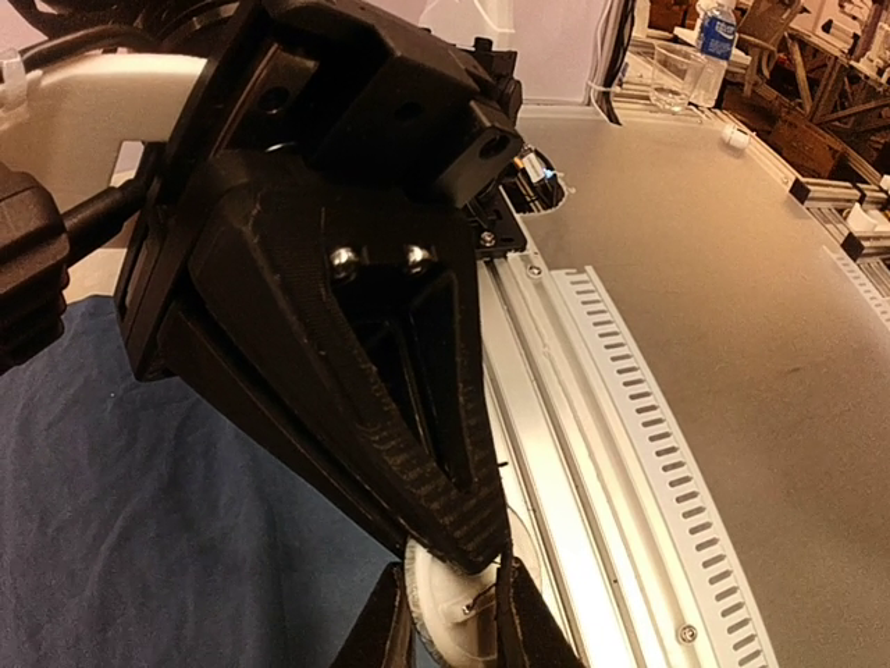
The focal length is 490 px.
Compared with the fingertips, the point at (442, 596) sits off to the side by 0.2 cm left.
